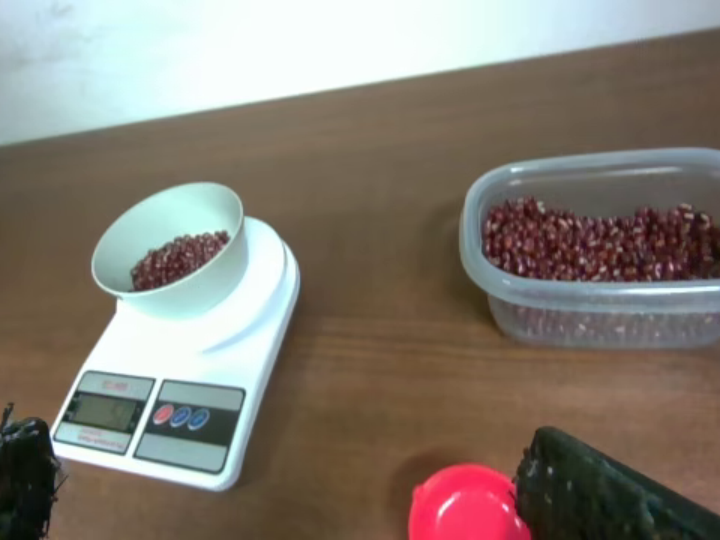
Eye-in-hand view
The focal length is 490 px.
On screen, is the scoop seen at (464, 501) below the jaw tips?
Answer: Yes.
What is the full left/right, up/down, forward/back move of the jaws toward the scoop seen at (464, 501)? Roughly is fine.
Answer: 8 centimetres to the right, 13 centimetres down and 10 centimetres forward, relative to the hand.
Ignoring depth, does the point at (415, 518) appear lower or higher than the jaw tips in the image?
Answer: The point at (415, 518) is lower in the image.
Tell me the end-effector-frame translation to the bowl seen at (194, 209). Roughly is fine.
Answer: In the end effector's own frame, reaching the bowl seen at (194, 209) takes a move of 9 centimetres to the left, 5 centimetres down and 32 centimetres forward.
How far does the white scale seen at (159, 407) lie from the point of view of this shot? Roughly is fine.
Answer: It's roughly 34 centimetres from the lens.
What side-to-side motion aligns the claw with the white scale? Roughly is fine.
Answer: Should be 9 centimetres to the left.
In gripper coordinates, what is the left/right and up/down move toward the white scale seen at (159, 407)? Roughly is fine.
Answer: In gripper coordinates, pointing the fingers straight at the white scale seen at (159, 407) calls for a shift of 9 centimetres to the left and 15 centimetres down.
